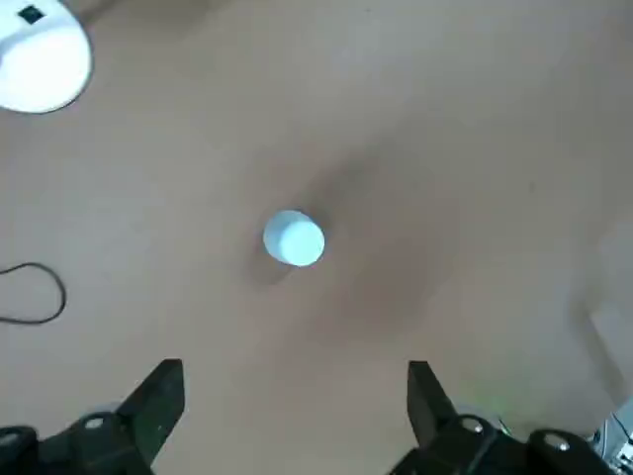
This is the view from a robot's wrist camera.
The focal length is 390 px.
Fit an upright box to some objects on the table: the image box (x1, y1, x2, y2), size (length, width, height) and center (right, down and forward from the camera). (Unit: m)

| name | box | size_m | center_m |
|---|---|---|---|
| white round object | [263, 210, 325, 267] | [0.068, 0.064, 0.084] | [-0.035, 0.001, 0.512] |

